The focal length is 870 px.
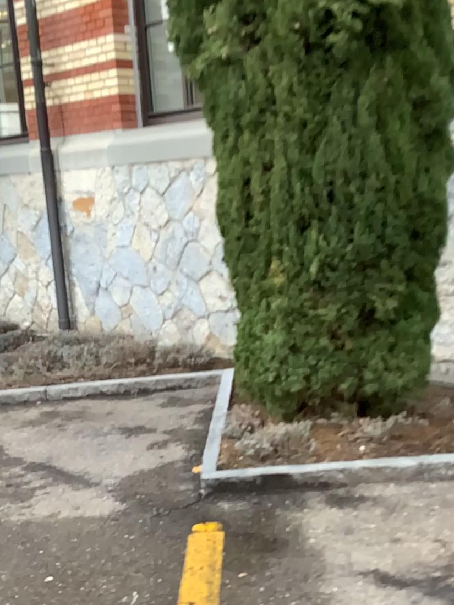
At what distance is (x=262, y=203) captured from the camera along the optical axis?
4.11 meters

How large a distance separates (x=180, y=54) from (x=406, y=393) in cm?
200

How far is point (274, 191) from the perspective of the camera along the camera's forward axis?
13.2 feet

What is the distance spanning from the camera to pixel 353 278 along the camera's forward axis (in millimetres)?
4083

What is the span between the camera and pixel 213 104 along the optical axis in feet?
13.6

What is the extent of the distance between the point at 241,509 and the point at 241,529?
21 cm

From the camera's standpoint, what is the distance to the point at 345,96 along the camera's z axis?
3.85 metres

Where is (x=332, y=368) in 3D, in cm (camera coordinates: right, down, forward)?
(51, 32, 420)

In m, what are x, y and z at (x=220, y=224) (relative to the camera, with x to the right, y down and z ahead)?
(-0.03, -0.38, 4.33)

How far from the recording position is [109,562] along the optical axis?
3380 mm

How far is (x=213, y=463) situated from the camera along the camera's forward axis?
4119mm

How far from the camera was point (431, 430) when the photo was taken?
13.9 feet

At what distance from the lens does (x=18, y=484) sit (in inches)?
171

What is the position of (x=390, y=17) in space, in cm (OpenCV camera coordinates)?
(72, -124, 389)
